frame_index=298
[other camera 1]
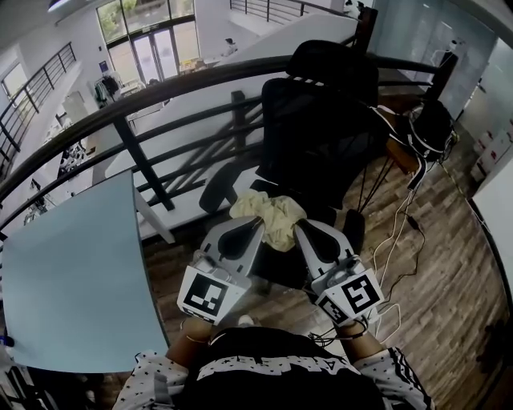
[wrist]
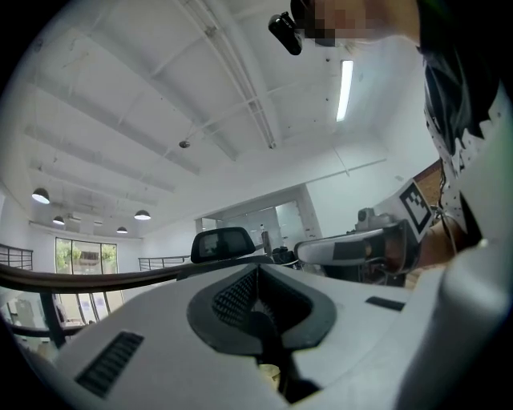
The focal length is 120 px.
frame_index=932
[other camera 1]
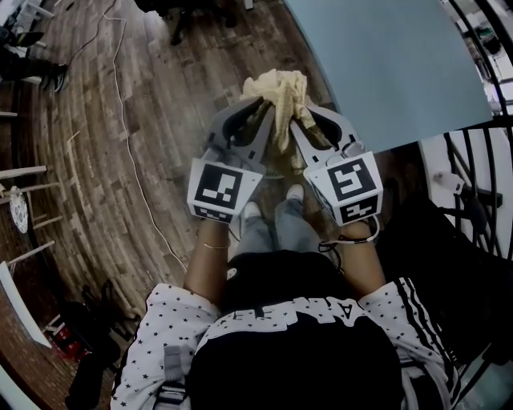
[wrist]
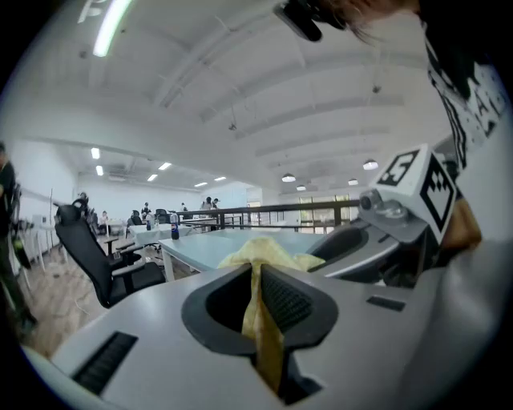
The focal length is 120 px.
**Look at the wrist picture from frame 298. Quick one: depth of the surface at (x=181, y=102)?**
1.67 m

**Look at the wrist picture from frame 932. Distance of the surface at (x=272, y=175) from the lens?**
6.57 m

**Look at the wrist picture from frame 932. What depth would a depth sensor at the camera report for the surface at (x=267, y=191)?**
5.76 m

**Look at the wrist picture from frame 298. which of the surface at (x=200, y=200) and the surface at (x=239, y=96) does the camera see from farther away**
the surface at (x=200, y=200)

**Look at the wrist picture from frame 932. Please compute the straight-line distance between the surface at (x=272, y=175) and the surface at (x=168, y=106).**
5.53 m

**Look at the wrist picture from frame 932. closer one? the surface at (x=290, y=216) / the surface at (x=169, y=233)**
the surface at (x=169, y=233)

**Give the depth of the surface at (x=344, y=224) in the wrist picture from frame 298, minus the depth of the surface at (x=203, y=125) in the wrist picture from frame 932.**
-0.79 m

